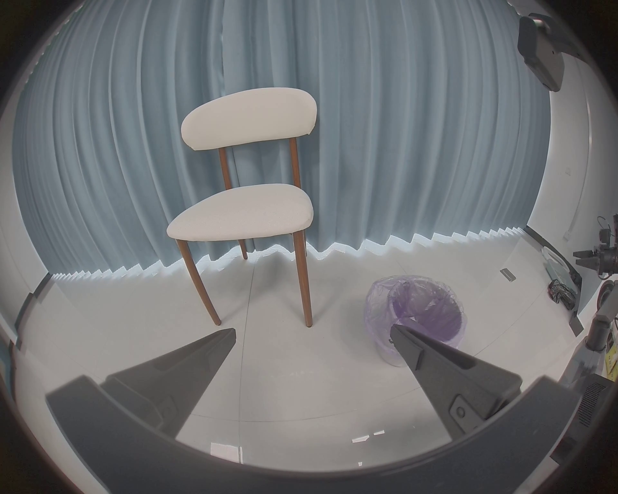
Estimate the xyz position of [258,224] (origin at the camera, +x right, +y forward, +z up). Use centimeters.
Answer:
(-10.9, 35.1, 4.8)

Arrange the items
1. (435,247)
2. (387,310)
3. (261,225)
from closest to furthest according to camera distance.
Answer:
(261,225)
(387,310)
(435,247)

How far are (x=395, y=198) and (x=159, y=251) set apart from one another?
4.349 feet

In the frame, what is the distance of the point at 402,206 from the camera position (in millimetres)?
905

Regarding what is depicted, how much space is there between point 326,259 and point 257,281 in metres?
0.388

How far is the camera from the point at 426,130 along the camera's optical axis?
615mm

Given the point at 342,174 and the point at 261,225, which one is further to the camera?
the point at 342,174

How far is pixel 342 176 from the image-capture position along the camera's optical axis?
2.525 feet

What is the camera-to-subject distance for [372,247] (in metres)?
1.007

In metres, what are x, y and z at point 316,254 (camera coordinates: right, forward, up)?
(0.042, 0.961, -0.042)

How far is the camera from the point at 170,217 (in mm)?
651

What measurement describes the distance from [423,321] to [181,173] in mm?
1109

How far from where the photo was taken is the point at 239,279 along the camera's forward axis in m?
0.804

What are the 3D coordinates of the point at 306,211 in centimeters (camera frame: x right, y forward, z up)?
(-0.6, 39.4, 8.6)

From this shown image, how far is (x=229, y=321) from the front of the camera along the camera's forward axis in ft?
2.013

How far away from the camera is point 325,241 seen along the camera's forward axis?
3.027 feet

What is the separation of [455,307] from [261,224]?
56.5cm

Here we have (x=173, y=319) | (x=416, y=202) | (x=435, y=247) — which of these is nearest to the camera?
(x=173, y=319)

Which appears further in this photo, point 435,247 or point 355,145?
point 435,247

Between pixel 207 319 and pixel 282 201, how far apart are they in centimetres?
58.9

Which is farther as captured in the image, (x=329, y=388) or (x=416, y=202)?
(x=416, y=202)

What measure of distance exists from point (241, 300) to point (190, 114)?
0.760 m

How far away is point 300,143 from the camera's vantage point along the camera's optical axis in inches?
26.79
